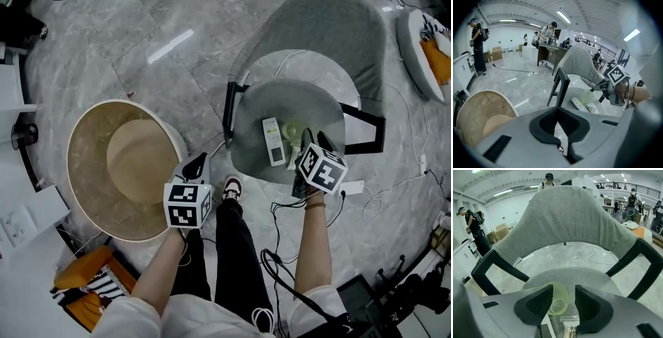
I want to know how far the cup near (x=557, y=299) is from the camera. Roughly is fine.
0.21 metres.
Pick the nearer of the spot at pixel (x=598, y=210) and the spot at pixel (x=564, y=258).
The spot at pixel (x=598, y=210).
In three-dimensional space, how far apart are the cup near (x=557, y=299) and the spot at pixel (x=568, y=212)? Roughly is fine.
0.35 metres.
